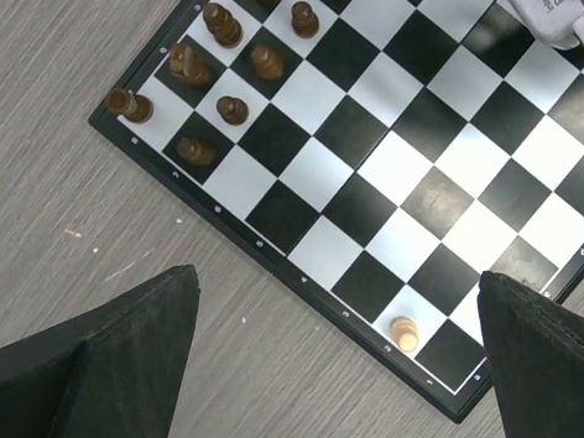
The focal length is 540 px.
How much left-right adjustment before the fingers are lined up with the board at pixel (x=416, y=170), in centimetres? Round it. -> 4 right
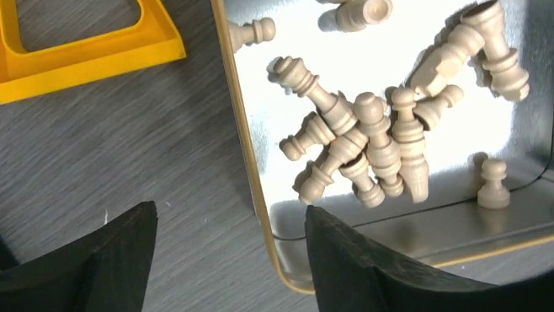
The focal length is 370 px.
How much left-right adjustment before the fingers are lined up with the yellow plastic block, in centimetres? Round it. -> 10 left
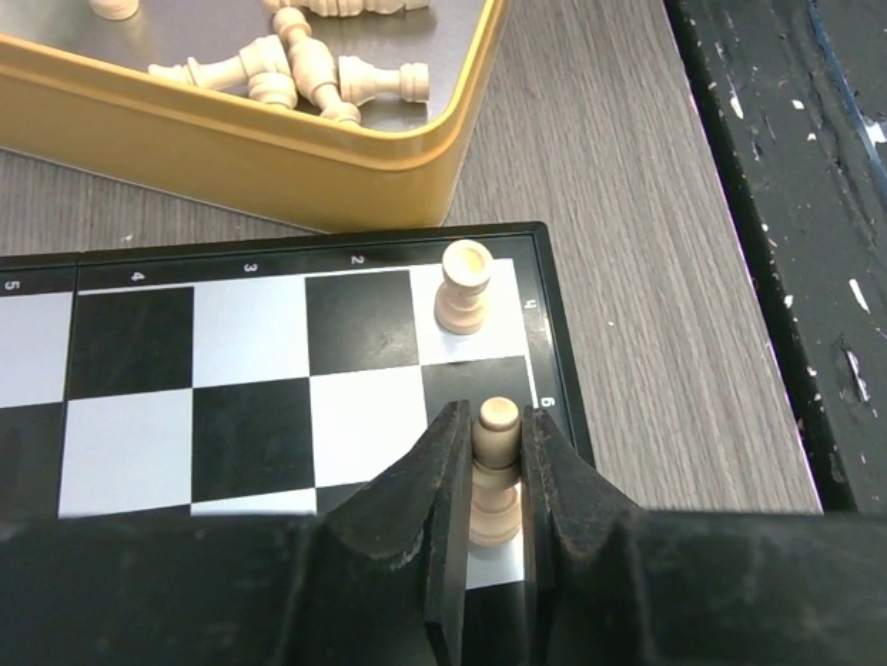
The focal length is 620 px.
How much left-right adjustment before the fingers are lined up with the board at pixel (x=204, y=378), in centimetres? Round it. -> 8 left
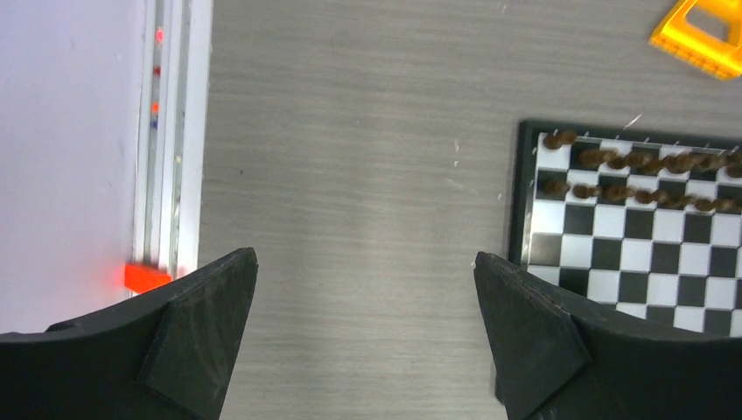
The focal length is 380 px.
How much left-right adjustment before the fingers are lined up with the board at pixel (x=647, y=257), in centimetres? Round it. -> 28 right
